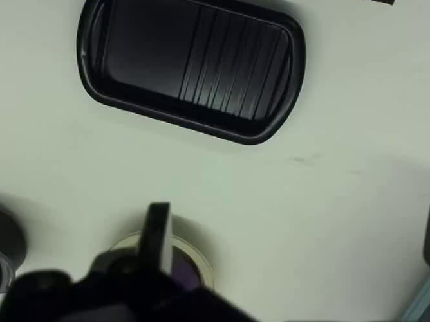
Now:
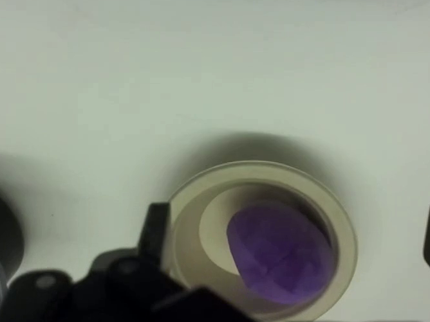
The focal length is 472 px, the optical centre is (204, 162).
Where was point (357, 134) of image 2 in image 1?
[225, 224]
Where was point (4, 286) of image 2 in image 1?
[14, 275]
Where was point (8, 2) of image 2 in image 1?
[40, 121]
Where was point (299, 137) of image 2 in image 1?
[193, 219]
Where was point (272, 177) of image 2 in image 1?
[171, 242]
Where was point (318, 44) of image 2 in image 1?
[207, 174]
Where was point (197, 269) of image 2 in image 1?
hidden
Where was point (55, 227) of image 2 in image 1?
[46, 244]
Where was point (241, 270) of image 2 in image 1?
hidden
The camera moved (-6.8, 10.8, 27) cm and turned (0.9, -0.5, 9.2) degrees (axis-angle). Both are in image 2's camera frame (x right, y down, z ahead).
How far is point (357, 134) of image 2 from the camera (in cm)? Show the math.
Match in image 1: (225, 224)
Lens distortion: small
Corrected for the turn = (225, 224) rotated by (-0.9, 0.5, -9.2) degrees = (239, 227)
Parallax in x = 239 - 357 = -118 px
Pixels from centre = 239 - 204 = 35 px
Depth = (focal length * move right - pixels from centre * move ahead) / parallax = (472 * (-6.8) - 35 * 27) / (-118) = (-3209.6 - 945) / (-118) = -4154.6 / (-118) = 35.2 cm
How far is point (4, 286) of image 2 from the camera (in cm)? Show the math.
Match in image 1: (14, 275)
Lens distortion: small
Corrected for the turn = (14, 275) rotated by (-0.9, 0.5, -9.2) degrees = (39, 311)
Parallax in x = 39 - 4 = 35 px
Pixels from centre = 39 - 204 = -165 px
Depth = (focal length * move right - pixels from centre * move ahead) / parallax = (472 * (-6.8) - (-165) * 27) / 35 = (-3209.6 - (-4455)) / 35 = 1245.4 / 35 = 35.6 cm
